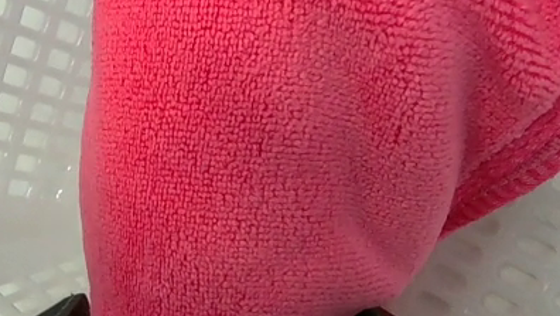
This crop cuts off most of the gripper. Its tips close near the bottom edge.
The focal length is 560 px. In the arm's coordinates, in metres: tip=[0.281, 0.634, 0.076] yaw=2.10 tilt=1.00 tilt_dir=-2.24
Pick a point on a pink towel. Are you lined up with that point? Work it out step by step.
Pink towel: at (337, 74)
Where the gripper would land if lowered vertically: (215, 305)
Error right in the picture ≈ 0.049 m
Error up in the picture ≈ 0.043 m
Picture right, in the arm's axes = (cos(yaw), sin(yaw)) = (cos(2.10), sin(2.10)) = (-0.505, 0.863)
Picture up, in the arm's axes = (-sin(yaw), cos(yaw)) = (-0.863, -0.505)
Move = error right × picture right + error up × picture up = 0.049 × (-0.505, 0.863) + 0.043 × (-0.863, -0.505) = (-0.062, 0.021) m
Target = tip + move = (0.281, 0.634) + (-0.062, 0.021) = (0.219, 0.655) m
Length of the move = √((-0.062)² + 0.021²) = 0.065 m
Lined up (within 0.02 m)? 0.065 ≥ 0.02, so no
